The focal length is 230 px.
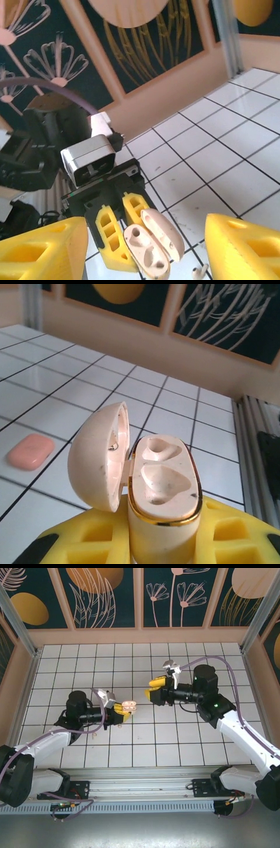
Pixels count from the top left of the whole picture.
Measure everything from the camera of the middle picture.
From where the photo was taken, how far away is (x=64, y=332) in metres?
0.78

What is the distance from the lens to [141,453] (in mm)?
87

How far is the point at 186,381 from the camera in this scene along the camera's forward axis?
744mm

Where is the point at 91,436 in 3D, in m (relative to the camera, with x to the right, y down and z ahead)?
(-0.014, 0.004, 0.071)

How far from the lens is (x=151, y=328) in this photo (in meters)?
0.69

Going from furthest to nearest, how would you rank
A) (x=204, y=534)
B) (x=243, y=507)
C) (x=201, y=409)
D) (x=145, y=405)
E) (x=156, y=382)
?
(x=156, y=382) > (x=201, y=409) > (x=145, y=405) > (x=243, y=507) > (x=204, y=534)

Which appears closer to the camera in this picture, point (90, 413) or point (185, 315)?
point (90, 413)

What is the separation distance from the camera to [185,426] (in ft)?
1.63

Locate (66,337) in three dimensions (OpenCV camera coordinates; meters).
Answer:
(-0.243, -0.287, 0.785)

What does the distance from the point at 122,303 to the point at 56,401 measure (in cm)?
39.5

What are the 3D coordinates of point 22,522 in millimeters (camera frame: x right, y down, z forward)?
(-132, 112, 268)

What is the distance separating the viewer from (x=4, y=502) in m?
0.28

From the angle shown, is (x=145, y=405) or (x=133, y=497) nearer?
(x=133, y=497)

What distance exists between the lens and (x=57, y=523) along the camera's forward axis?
0.27 m

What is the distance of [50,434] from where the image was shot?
1.274 feet

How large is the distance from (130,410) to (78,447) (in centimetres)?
43.0

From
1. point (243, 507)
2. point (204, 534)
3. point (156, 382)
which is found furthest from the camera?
point (156, 382)

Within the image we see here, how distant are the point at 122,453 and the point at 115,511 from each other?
0.02 metres

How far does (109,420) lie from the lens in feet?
0.25

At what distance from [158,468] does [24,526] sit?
250mm

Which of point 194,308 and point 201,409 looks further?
point 194,308

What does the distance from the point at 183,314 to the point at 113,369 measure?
0.26 m

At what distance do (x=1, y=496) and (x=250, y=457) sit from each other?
1.421ft
